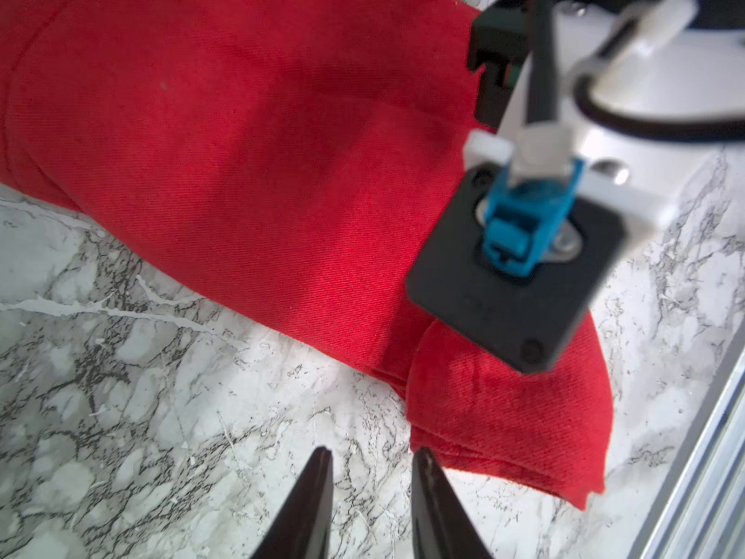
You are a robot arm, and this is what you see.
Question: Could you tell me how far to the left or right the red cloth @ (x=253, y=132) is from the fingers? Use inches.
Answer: 2.5 in to the left or so.

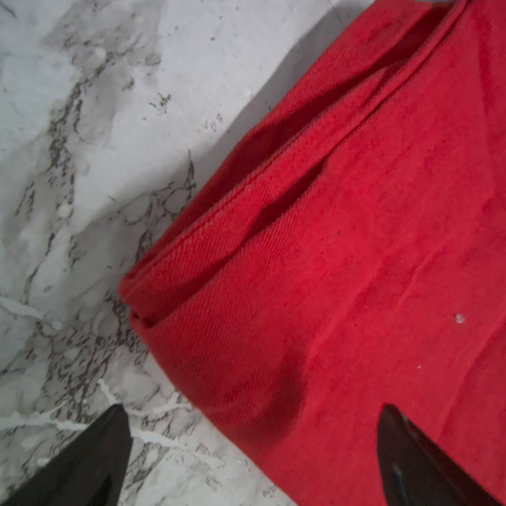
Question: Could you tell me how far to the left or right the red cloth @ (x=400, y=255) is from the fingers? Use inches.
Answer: 3.2 in to the right or so.

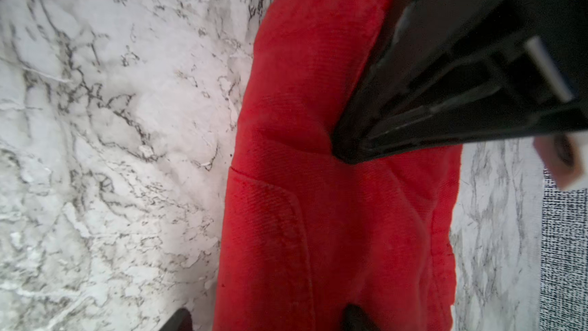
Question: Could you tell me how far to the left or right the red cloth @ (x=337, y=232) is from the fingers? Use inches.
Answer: 1.1 in to the right or so.

